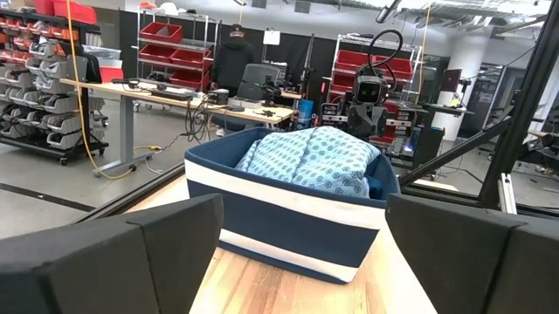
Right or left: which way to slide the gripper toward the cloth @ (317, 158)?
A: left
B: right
B

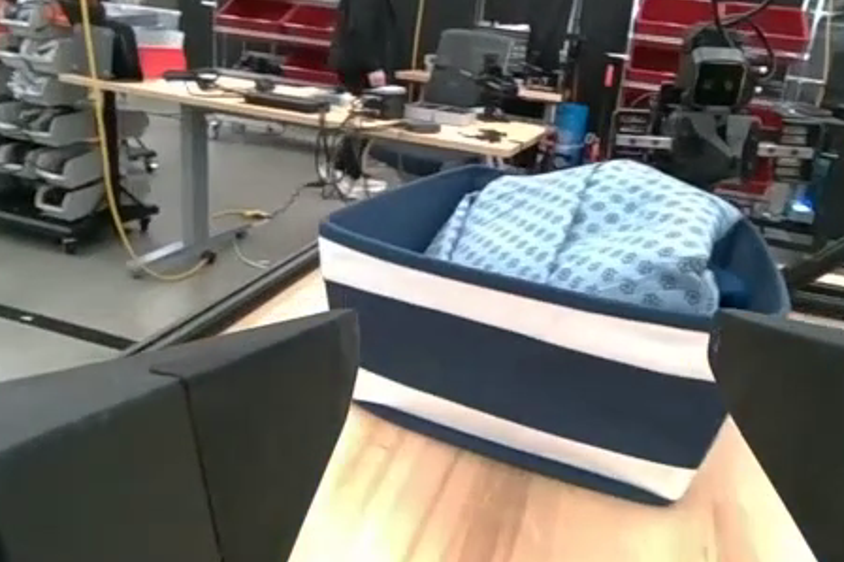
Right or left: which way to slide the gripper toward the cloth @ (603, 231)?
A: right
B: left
A

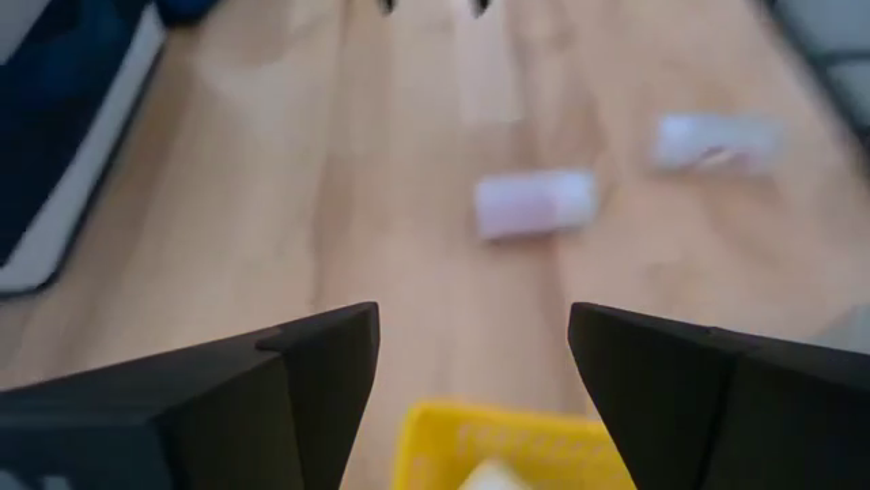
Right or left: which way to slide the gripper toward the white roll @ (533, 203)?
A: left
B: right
B

